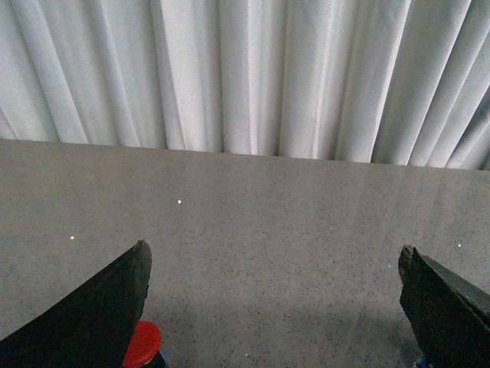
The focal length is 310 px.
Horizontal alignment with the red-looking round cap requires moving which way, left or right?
left
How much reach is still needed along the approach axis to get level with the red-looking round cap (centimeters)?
approx. 7.2 centimetres
